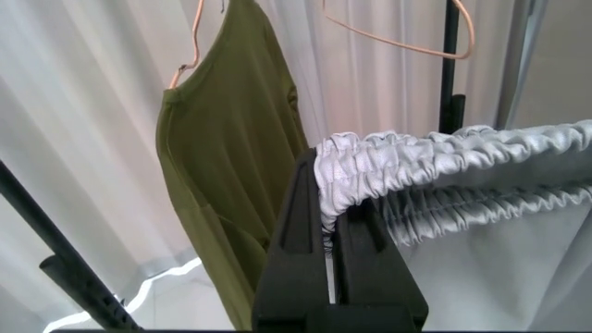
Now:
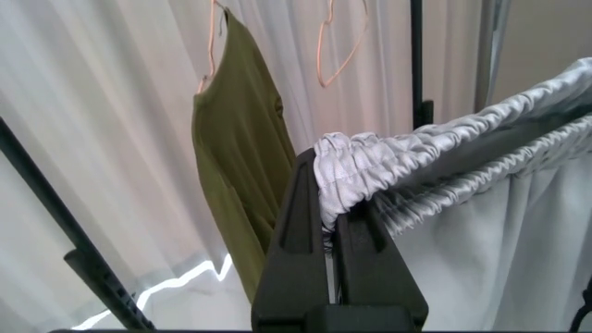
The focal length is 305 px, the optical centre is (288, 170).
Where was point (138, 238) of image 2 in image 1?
[140, 226]
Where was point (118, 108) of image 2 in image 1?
[118, 91]
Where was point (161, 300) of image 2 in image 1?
[163, 289]
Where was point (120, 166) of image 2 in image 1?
[121, 153]
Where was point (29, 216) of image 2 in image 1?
hidden
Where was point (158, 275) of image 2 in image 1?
[161, 262]
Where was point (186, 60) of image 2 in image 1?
[191, 41]
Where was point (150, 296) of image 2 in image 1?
[152, 284]
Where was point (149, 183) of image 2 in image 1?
[151, 171]
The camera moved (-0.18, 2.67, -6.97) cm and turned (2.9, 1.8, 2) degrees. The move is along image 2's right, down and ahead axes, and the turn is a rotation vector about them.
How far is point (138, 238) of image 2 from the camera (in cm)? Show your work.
Match in image 1: (140, 226)
Lens distortion: small
Without the rotation = (140, 226) rotated by (-2.9, -1.8, -2) degrees = (129, 249)
Shift in y = 249 - 238 = 11 px
Pixels from centre = 249 - 170 = 79 px
Depth = (focal length * move down - pixels from centre * move ahead) / shift = (305 * 2.67 - 79 * (-6.97)) / 11 = (814.35 - (-550.63)) / 11 = 1364.98 / 11 = 124.1 cm
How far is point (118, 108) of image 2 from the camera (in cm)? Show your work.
Match in image 1: (118, 91)
Lens distortion: small
Without the rotation = (118, 91) rotated by (-2.9, -1.8, -2) degrees = (105, 112)
Shift in x = 105 - 118 = -13 px
Pixels from centre = 105 - 288 = -183 px
Depth = (focal length * move right - pixels from centre * move ahead) / shift = (305 * (-0.18) - (-183) * (-6.97)) / (-13) = (-54.9 - 1275.51) / (-13) = -1330.41 / (-13) = 102.3 cm
